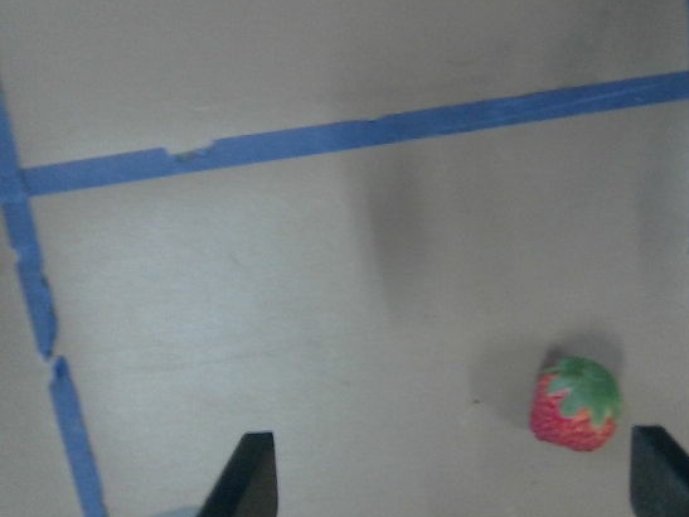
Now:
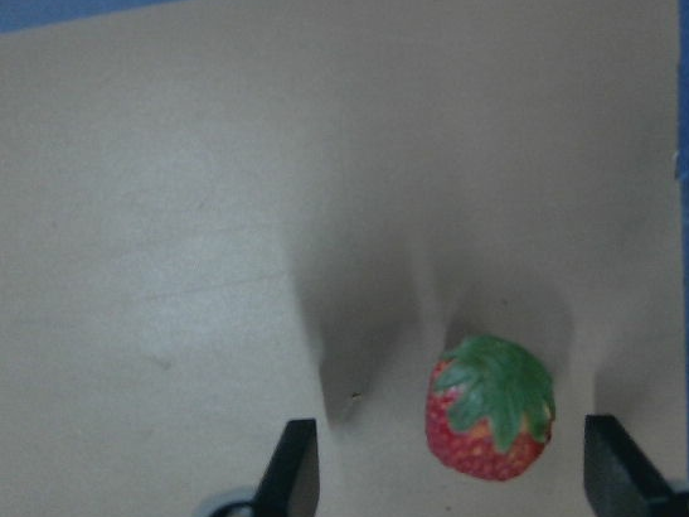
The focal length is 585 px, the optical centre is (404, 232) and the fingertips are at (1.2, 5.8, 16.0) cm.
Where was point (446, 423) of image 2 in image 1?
[556, 412]
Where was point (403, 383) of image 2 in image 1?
[510, 392]
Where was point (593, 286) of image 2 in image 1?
[637, 324]
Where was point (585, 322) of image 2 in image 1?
[631, 347]
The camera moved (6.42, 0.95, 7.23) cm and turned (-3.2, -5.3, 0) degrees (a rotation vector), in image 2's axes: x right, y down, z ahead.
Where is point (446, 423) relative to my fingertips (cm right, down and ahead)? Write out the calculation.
Match in image 1: (556, 412)
Lens distortion: small
Corrected for the turn = (556, 412) rotated by (3.2, 5.3, 0) degrees = (612, 381)
Parallax in x = 612 - 446 = 166 px
Pixels from centre = 612 - 404 = 208 px
Depth = (focal length * move right - pixels from centre * move ahead) / parallax = (585 * 6.42 - 208 * 7.23) / 166 = (3755.7 - 1503.84) / 166 = 2251.86 / 166 = 13.6 cm
Right of the camera = (x - centre x) * depth / focal length = (446 - 404) * 13.6 / 585 = 1.0 cm
Down from the camera = (y - centre y) * depth / focal length = (423 - 232) * 13.6 / 585 = 4.4 cm
Offset = (right, down, depth) - fingertips = (1.0, 4.4, 13.6) - (1.2, 5.8, 16.0) = (-0.2, -1.4, -2.4) cm
Between the fingers? maybe
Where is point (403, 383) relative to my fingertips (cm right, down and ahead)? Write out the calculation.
Match in image 1: (510, 392)
Lens distortion: small
Corrected for the turn = (510, 392) rotated by (3.2, 5.3, 0) degrees = (565, 360)
Parallax in x = 565 - 403 = 162 px
Pixels from centre = 565 - 404 = 161 px
Depth = (focal length * move right - pixels from centre * move ahead) / parallax = (585 * 6.42 - 161 * 7.23) / 162 = (3755.7 - 1164.03) / 162 = 2591.67 / 162 = 16.0 cm
Right of the camera = (x - centre x) * depth / focal length = (403 - 404) * 16.0 / 585 = 0.0 cm
Down from the camera = (y - centre y) * depth / focal length = (383 - 232) * 16.0 / 585 = 4.1 cm
Offset = (right, down, depth) - fingertips = (0.0, 4.1, 16.0) - (1.2, 5.8, 16.0) = (-1.2, -1.7, 0.0) cm
Between the fingers? maybe
